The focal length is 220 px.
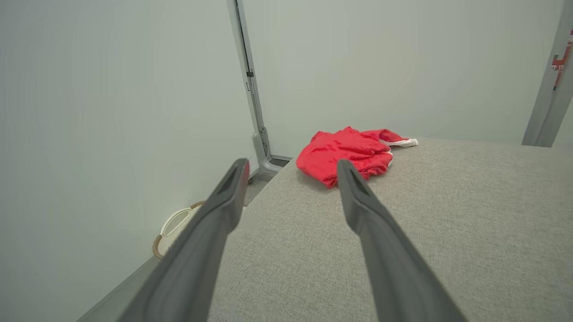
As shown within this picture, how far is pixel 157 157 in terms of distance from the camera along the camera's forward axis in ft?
2.02

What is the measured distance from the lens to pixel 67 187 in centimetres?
44.6

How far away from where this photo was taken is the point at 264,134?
1105 millimetres

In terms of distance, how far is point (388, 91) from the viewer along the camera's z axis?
0.76 meters

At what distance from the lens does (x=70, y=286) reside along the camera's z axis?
466mm

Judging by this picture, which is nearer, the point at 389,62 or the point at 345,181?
the point at 345,181

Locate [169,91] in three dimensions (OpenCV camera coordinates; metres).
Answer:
(-0.334, -0.185, 0.620)

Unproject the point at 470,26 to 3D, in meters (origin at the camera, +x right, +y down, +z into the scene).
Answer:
(0.510, -0.364, 0.585)

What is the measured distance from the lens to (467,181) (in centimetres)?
32.5

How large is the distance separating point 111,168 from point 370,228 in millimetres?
631

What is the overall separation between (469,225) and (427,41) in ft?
2.02

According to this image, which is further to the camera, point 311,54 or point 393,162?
point 311,54

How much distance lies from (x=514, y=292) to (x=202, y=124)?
77.1cm

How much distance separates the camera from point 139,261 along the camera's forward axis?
0.60 meters

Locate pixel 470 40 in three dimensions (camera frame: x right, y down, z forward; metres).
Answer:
(0.521, -0.329, 0.599)

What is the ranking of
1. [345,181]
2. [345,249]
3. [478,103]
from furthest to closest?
[478,103]
[345,249]
[345,181]

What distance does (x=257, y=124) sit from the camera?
1082mm

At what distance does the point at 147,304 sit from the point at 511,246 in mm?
334

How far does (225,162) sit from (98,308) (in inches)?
21.32

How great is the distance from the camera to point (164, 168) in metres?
0.64

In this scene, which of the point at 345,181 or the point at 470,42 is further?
the point at 470,42

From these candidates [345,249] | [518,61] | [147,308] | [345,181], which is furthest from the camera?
[518,61]

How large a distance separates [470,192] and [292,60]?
75.4 centimetres
